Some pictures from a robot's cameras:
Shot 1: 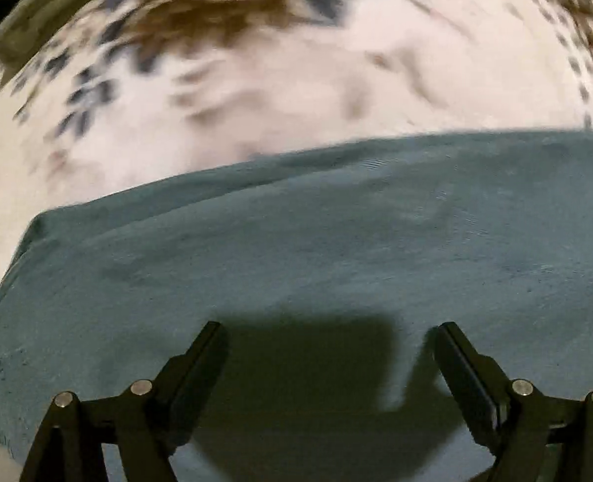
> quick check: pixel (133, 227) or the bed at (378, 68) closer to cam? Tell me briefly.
the bed at (378, 68)
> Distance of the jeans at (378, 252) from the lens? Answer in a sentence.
I'd say 10.7cm.
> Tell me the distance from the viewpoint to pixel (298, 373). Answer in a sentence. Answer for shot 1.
The depth is 10.7cm.
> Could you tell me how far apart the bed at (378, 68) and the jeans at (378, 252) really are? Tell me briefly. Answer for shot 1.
Roughly 7.1cm in a straight line.
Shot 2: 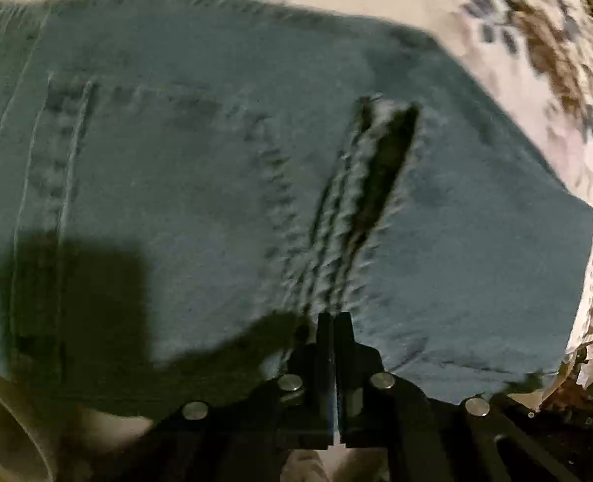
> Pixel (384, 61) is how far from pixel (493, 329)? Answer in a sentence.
That's roughly 16.3cm.
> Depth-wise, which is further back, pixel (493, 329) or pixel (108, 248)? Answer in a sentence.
Pixel (493, 329) is the farther one.
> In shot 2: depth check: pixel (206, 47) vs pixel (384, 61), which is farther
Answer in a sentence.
Pixel (384, 61) is the farther one.
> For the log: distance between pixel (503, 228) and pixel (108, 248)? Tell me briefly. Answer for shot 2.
Straight line: 19.8cm.
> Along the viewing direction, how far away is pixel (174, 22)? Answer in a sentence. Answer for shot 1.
It's 12.0cm away.
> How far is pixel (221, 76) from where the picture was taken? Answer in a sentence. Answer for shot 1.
The camera is 11.2cm from pixel (221, 76).
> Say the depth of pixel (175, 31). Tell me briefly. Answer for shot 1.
Roughly 12.0cm from the viewpoint.
